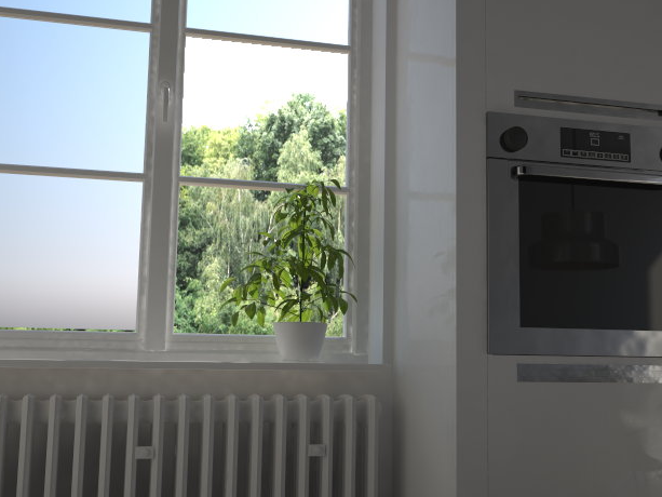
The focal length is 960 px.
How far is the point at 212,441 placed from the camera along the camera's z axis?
2.51m

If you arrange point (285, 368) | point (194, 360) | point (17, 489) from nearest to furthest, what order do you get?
point (17, 489) → point (285, 368) → point (194, 360)

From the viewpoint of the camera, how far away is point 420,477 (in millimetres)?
2522

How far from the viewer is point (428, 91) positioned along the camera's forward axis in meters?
2.61

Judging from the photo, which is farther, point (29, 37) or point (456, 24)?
point (29, 37)

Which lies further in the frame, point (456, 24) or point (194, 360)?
point (194, 360)

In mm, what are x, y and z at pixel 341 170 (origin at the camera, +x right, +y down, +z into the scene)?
(145, -1027, 12535)

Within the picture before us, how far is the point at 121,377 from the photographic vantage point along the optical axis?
2617 millimetres

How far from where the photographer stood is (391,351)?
110 inches

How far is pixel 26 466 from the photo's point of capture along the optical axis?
2.39 meters

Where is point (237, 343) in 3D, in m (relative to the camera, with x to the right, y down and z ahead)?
(-0.28, 0.28, 2.87)

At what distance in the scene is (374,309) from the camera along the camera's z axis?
2.91 meters

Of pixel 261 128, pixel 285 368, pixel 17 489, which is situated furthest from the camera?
pixel 261 128

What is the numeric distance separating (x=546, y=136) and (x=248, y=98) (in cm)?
1004

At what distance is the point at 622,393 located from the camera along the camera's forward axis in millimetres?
2404

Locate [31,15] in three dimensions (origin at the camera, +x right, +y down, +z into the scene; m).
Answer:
(-0.87, -0.68, 2.85)

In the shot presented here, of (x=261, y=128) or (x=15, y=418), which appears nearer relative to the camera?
(x=15, y=418)

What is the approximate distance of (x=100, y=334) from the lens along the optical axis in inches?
110

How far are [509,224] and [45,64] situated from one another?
1.45 metres

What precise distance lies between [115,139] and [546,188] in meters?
1.29

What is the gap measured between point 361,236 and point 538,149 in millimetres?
750

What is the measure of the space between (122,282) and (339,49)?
100cm

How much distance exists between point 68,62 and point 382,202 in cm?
102
